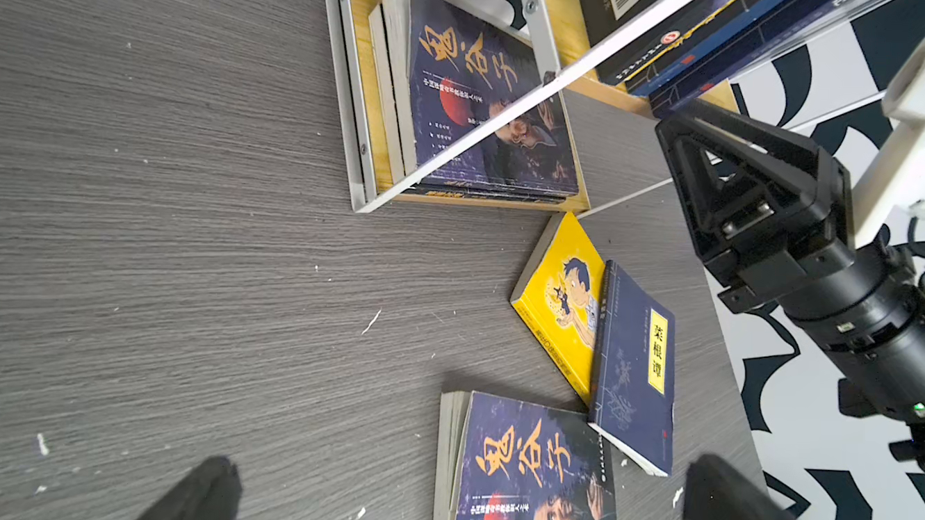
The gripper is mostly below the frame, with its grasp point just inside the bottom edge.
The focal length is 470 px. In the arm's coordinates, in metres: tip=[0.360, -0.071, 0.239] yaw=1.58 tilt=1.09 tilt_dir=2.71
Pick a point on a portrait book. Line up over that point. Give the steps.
Portrait book: at (527, 493)
Where the gripper would land: (185, 477)
Error right in the image ~ 0.257 m
Error up in the image ~ -0.014 m
Image right, in the arm's axes = (cos(yaw), sin(yaw)) = (cos(1.58), sin(1.58)) = (-0.009, 1.000)
Image up, in the arm's axes = (-sin(yaw), cos(yaw)) = (-1.000, -0.009)
Move = error right * image right + error up * image up = 0.257 * (-0.009, 1.000) + (-0.014) * (-1.000, -0.009) = (0.012, 0.257) m
New position = tip + move = (0.360, -0.071) + (0.012, 0.257) = (0.372, 0.186) m
Distance to move = sqrt(0.012**2 + 0.257**2) = 0.257 m
Lined up before the move (within 0.02 m)? 0.257 >= 0.02, so no
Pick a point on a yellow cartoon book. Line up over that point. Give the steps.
Yellow cartoon book: at (559, 287)
Where the gripper would land: (185, 477)
Error right in the image ~ 0.319 m
Error up in the image ~ 0.163 m
Image right, in the arm's axes = (cos(yaw), sin(yaw)) = (cos(1.58), sin(1.58)) = (-0.009, 1.000)
Image up, in the arm's axes = (-sin(yaw), cos(yaw)) = (-1.000, -0.009)
Move = error right * image right + error up * image up = 0.319 * (-0.009, 1.000) + 0.163 * (-1.000, -0.009) = (-0.166, 0.318) m
New position = tip + move = (0.360, -0.071) + (-0.166, 0.318) = (0.194, 0.247) m
Distance to move = sqrt((-0.166)**2 + 0.318**2) = 0.359 m
Lined up before the move (within 0.02 m)? 0.359 >= 0.02, so no
